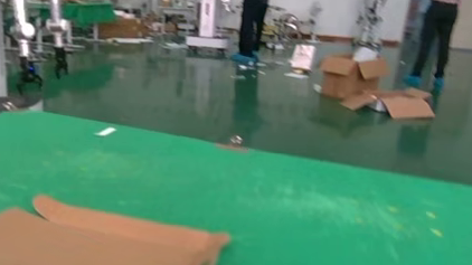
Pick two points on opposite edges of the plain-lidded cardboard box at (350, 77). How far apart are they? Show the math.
Physical size ≈ 46.3 cm
Opposite edges: (323, 77), (380, 77)
Apparent size = 380 − 323 = 57 px
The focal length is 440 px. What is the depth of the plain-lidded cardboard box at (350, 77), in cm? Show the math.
Depth = focal length × physical size / apparent size = 440 × 46.3 / 57 = 357.4 cm
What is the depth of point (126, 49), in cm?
596.4
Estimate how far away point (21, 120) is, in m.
1.083
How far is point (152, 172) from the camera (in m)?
0.823
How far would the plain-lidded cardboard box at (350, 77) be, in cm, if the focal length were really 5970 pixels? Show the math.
Depth = focal length × physical size / apparent size = 5970 × 46.3 / 57 = 4849.3 cm
